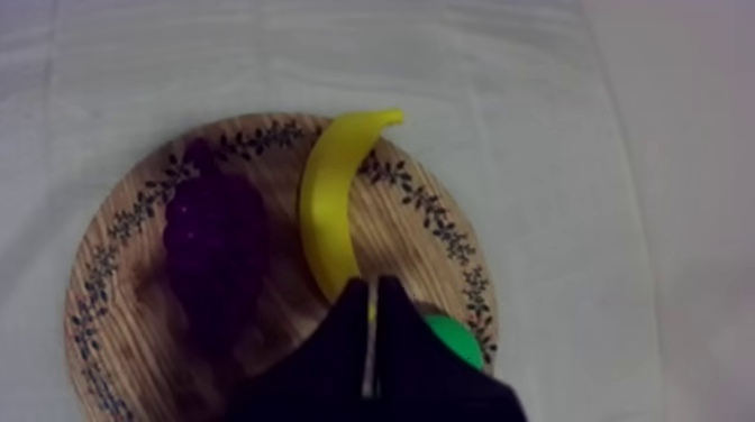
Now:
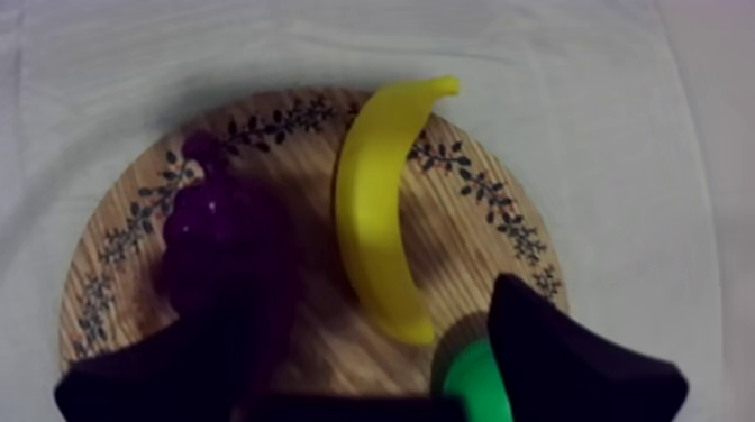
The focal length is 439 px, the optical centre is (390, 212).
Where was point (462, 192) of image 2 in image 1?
[403, 201]
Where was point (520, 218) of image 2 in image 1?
[453, 225]
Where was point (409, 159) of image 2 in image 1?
[360, 173]
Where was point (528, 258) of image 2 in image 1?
[459, 258]
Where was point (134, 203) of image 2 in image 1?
[140, 192]
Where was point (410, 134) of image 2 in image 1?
[361, 150]
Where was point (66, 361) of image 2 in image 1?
[70, 317]
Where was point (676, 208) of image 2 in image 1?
[606, 227]
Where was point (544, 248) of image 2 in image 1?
[473, 251]
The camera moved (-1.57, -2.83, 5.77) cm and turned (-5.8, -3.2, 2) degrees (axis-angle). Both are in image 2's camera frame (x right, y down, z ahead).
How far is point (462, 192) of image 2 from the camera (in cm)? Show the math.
In image 1: (403, 201)
Lens distortion: small
Without the rotation = (403, 201) rotated by (5.8, 3.2, -2) degrees = (427, 155)
Parallax in y = 155 - 192 = -37 px
Pixels from centre = 155 - 212 = -57 px
Depth = (focal length * move down - pixels from centre * move ahead) / parallax = (439 * (-2.83) - (-57) * 5.77) / (-37) = (-1242.37 - (-328.89)) / (-37) = -913.48 / (-37) = 24.7 cm
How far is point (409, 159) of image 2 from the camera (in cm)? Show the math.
In image 1: (360, 173)
Lens distortion: small
Without the rotation = (360, 173) rotated by (5.8, 3.2, -2) degrees = (382, 128)
Parallax in y = 128 - 159 = -31 px
Pixels from centre = 128 - 212 = -84 px
Depth = (focal length * move down - pixels from centre * move ahead) / parallax = (439 * (-2.83) - (-84) * 5.77) / (-31) = (-1242.37 - (-484.68)) / (-31) = -757.69 / (-31) = 24.4 cm
